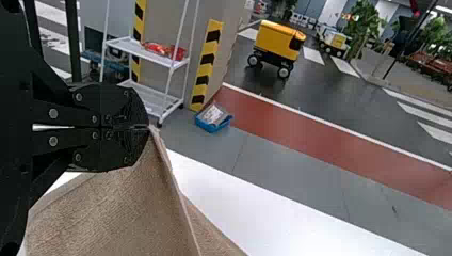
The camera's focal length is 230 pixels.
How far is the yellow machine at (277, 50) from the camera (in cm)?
359.6
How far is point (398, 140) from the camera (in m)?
2.93
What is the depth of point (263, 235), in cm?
30.4
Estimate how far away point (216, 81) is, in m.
2.40
